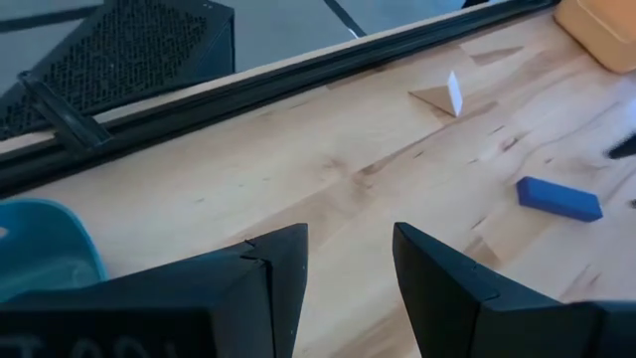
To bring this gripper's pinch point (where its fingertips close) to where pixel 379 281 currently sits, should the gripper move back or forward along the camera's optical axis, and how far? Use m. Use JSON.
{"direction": "forward", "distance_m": 0.126}

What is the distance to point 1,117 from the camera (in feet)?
1.67

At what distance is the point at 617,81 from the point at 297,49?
1.35 metres

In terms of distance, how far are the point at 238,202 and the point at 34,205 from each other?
0.12 metres

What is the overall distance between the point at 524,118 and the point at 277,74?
280 millimetres

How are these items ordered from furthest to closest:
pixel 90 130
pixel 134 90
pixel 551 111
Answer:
pixel 134 90 > pixel 551 111 > pixel 90 130

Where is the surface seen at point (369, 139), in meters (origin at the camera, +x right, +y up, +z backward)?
(0.044, 0.039, -0.297)

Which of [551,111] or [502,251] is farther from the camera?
[551,111]

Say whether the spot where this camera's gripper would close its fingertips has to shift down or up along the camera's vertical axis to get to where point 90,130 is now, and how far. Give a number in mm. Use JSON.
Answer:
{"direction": "up", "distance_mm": 54}

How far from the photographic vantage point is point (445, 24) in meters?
0.39

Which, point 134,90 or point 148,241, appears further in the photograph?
point 134,90

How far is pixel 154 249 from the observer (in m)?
0.21

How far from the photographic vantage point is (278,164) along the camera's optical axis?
26.4 centimetres

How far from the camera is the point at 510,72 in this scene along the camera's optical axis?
399mm

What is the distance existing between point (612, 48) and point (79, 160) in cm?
62.4

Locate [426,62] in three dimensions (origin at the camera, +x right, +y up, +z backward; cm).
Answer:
(12.2, 13.9, -37.1)

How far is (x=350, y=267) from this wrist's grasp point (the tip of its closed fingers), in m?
0.13

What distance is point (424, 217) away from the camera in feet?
0.89

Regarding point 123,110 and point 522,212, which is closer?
point 123,110

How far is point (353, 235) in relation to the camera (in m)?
0.25

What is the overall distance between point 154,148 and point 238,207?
0.08 meters

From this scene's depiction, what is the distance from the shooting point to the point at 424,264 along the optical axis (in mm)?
79

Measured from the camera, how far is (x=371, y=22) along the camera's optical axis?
71.59 inches

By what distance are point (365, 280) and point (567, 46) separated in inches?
18.78

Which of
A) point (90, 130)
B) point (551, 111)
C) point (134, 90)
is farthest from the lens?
point (134, 90)

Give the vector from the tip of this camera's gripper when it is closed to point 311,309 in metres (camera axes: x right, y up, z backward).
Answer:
(-0.017, -0.067, -0.107)

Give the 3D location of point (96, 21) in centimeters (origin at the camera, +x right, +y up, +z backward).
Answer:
(-45.6, 32.7, -64.7)
